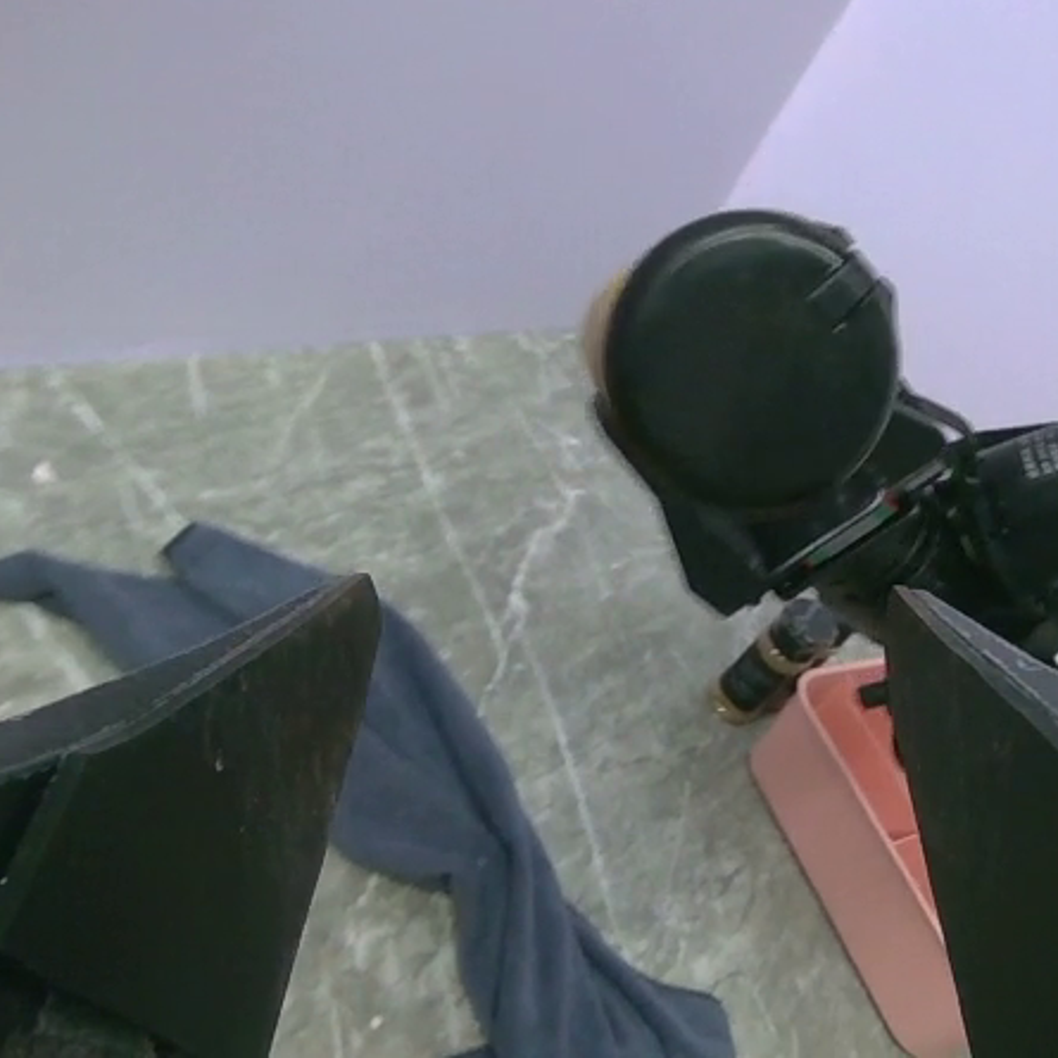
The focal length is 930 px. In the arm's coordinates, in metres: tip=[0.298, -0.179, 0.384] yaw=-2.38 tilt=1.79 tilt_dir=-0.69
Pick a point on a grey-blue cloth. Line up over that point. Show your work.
Grey-blue cloth: pixel (429, 809)
Where the gripper would land: below the picture
Offset right in the picture ≈ 0.041 m
Offset up in the picture ≈ 0.182 m
Picture right, in the arm's axes = (cos(yaw), sin(yaw)) = (cos(-2.38), sin(-2.38)) = (-0.724, -0.690)
Picture up, in the arm's axes = (-sin(yaw), cos(yaw)) = (0.690, -0.724)
Move = offset right × picture right + offset up × picture up = 0.041 × (-0.724, -0.690) + 0.182 × (0.690, -0.724) = (0.096, -0.160) m
New position = tip + move = (0.298, -0.179) + (0.096, -0.160) = (0.394, -0.339) m
Length of the move = √(0.096² + (-0.160)²) = 0.187 m
Already lined up (within 0.02 m)? 0.187 ≥ 0.02, so no
